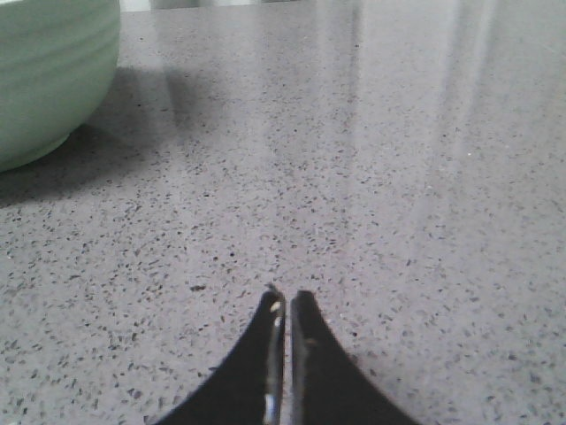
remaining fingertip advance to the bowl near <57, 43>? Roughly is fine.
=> ~0.12 meters
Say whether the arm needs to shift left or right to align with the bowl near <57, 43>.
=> left
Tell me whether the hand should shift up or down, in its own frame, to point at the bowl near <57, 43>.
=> up
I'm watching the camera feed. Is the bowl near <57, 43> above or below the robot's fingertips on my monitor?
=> above
